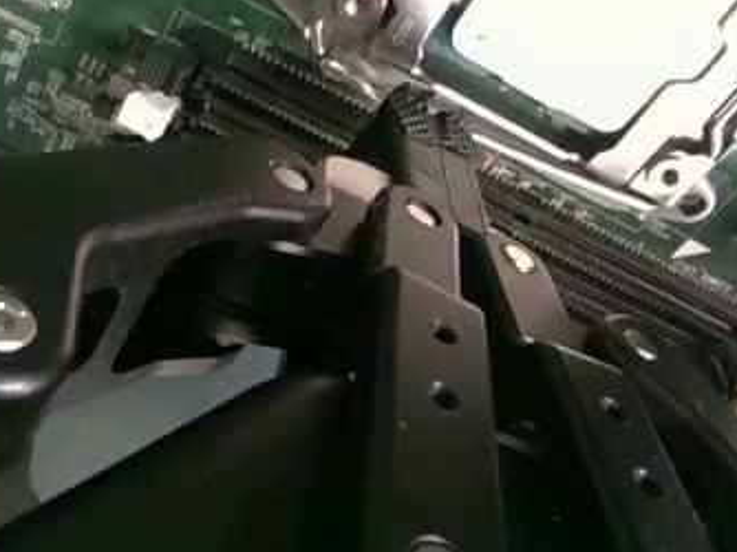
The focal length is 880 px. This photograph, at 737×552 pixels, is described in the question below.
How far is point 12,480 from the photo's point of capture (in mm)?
70

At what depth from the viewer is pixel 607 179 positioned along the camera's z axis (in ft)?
0.568

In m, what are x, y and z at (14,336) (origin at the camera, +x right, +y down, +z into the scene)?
(-0.028, 0.005, 0.069)

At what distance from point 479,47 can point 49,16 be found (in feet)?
0.264

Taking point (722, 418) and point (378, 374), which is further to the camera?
point (722, 418)

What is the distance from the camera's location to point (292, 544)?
70mm

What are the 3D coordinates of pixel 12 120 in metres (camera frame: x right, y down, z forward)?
(-0.073, -0.032, 0.175)

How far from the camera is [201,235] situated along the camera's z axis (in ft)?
0.316

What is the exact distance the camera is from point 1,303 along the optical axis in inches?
2.79

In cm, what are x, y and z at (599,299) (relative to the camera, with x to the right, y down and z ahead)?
(5.1, 0.5, 19.6)

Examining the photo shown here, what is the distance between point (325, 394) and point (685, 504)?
3.6 centimetres

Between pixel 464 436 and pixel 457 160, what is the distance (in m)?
0.071

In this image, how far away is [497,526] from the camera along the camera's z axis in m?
0.071

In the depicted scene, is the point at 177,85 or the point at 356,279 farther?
the point at 177,85

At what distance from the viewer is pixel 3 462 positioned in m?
0.071

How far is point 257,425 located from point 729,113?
12.2cm

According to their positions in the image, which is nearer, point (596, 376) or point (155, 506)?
point (155, 506)

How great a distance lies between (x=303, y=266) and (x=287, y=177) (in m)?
0.011

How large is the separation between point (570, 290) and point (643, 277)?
1.6cm

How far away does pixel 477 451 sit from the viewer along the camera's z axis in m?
0.078

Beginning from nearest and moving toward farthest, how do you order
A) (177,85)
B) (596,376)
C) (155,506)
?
(155,506) → (596,376) → (177,85)

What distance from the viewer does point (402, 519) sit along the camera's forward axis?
6.7 centimetres

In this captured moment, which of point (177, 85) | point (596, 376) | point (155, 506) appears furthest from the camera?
point (177, 85)
